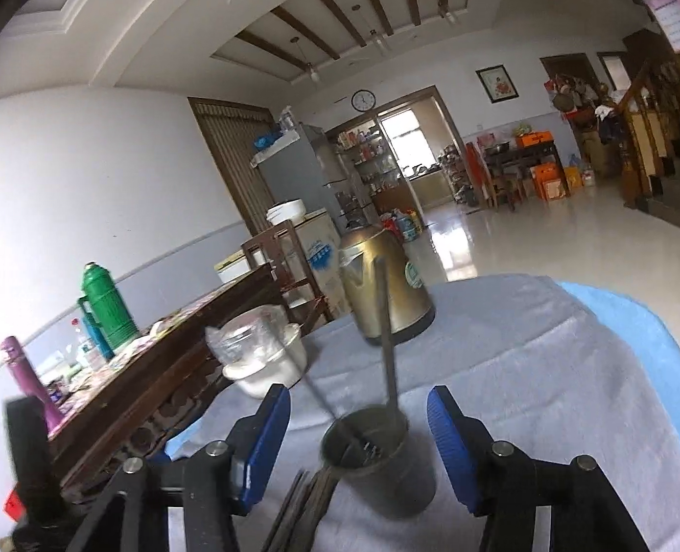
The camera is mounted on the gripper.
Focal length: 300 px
Of the surface at (139, 99) and the sideboard seen at (154, 381), the lower depth value goes to the sideboard seen at (154, 381).
From the look of it, the cup seen at (380, 464) is 0.2 m from the camera.
The range offset of the surface at (408, 134) beyond the surface at (271, 485) is 4.1 m.
The surface at (564, 216) has a depth from the camera of 2.4 m.
The surface at (195, 209) is at a depth of 2.1 m.
As the crow flies, the cup seen at (380, 464) to the surface at (478, 546) is 0.1 m.
